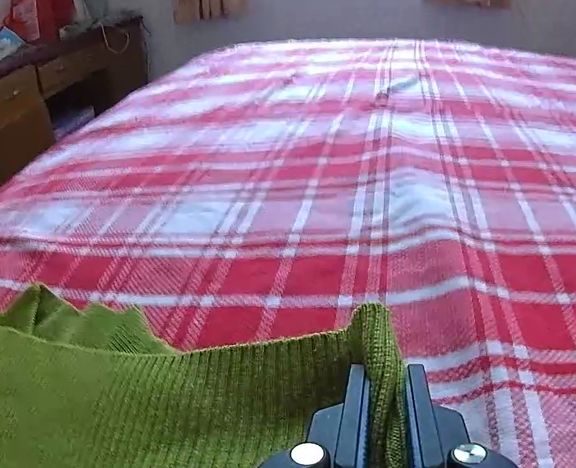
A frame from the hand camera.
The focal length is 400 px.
What's the camera depth reading for the surface at (552, 263), in mm?
About 193mm from the camera.
Is it the case that the surface at (469, 89) lies farther from the camera than the surface at (121, 305)? True or false?
true
Is the surface at (223, 36) nearer to the point the photo was taken from than the surface at (436, 122)? True or false?
false
